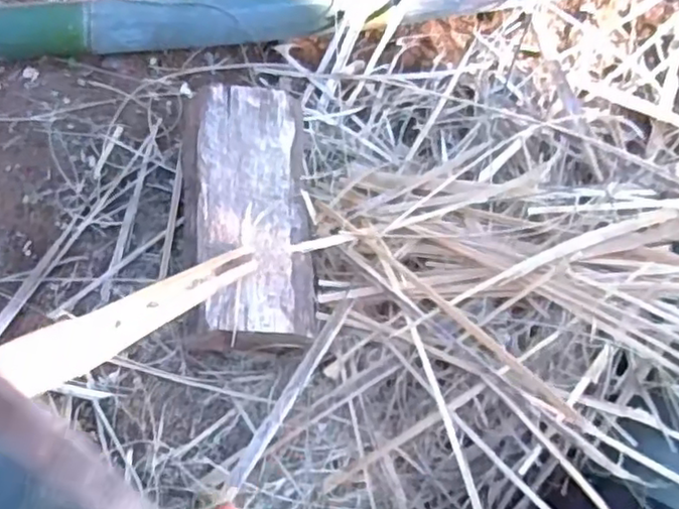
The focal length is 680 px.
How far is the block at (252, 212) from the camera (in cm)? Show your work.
Edges: (239, 84), (254, 348)
True size ~ 27.0 cm
Size in pixels = sqrt((254 - 239)**2 + (348 - 84)**2) = 264 px
Depth = focal length * true size / size in pixels = 680 * 27.0 / 264 = 69.5 cm
